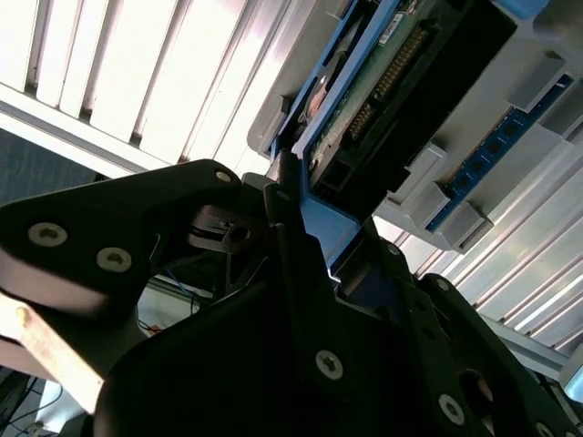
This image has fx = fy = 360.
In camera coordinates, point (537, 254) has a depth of 33.0 centimetres.
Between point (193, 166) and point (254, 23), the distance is 17.7 centimetres.
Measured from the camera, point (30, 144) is 117.1 centimetres away.
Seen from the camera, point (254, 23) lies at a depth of 23.8 centimetres.
